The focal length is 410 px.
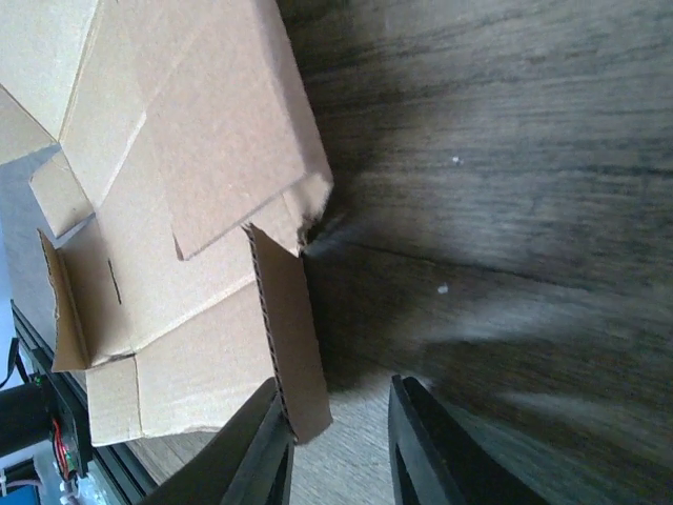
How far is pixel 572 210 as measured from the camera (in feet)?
0.232

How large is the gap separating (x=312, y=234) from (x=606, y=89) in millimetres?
76

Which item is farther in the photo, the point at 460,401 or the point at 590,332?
the point at 460,401

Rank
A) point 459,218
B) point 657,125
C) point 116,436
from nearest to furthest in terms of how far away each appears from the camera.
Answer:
1. point 657,125
2. point 459,218
3. point 116,436

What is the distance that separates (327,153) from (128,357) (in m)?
0.193

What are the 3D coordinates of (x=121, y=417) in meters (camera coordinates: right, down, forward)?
(-0.124, 0.096, 0.237)

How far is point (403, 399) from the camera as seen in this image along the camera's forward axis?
0.264 feet

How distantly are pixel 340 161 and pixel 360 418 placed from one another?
0.071m

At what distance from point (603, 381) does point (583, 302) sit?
0.014 meters

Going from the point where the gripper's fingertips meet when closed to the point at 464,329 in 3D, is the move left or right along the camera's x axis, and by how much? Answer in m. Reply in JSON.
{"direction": "right", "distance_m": 0.027}

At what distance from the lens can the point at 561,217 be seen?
7.2 centimetres

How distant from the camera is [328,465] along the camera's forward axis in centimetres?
12.9

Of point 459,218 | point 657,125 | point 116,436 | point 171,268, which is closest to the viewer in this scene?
point 657,125

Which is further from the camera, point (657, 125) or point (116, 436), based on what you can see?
point (116, 436)

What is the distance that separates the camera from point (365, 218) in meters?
0.104

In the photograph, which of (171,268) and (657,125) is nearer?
(657,125)

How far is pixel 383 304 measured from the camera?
0.341 feet

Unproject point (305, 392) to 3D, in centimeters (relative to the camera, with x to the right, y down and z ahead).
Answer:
(-0.7, 3.2, 9.2)

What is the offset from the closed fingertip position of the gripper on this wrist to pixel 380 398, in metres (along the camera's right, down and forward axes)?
(0.011, 0.004, 0.014)

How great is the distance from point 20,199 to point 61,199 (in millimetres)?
252

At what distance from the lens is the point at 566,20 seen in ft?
0.220

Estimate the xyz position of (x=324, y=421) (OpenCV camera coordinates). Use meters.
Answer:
(-0.002, 0.041, 0.099)

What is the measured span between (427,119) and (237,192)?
0.043 meters

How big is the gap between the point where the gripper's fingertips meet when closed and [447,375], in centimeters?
2.5

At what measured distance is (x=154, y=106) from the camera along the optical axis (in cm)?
10.2

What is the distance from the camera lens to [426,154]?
0.292ft

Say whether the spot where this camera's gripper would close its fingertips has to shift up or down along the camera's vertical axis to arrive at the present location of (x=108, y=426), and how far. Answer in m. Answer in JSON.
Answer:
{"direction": "down", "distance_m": 0.071}
